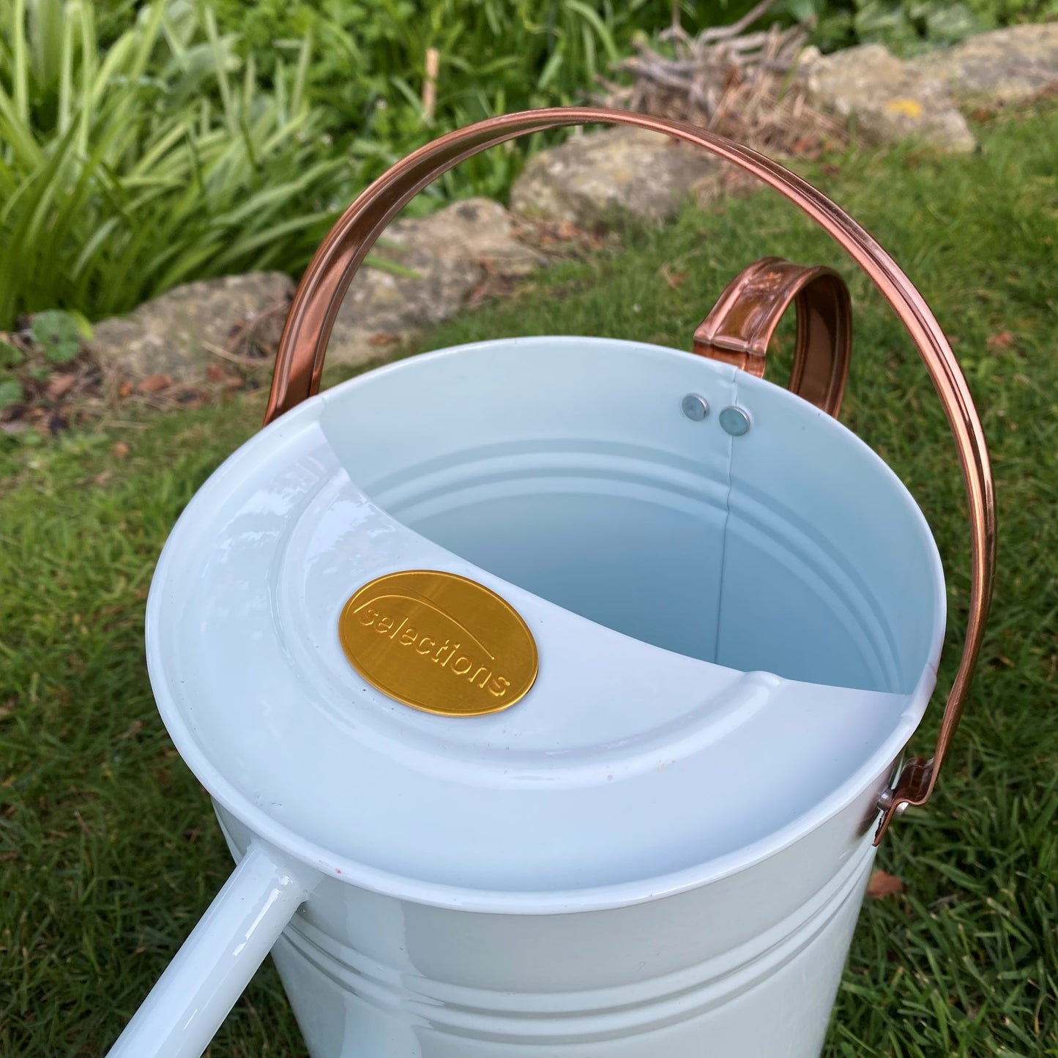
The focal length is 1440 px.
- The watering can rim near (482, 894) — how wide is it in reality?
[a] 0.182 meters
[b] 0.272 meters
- a
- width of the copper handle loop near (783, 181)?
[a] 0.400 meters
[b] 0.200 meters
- b
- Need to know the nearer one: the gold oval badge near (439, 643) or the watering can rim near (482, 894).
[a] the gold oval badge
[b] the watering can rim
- b
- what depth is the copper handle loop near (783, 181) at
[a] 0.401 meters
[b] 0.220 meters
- a
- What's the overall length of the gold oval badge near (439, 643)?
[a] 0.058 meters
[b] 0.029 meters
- a
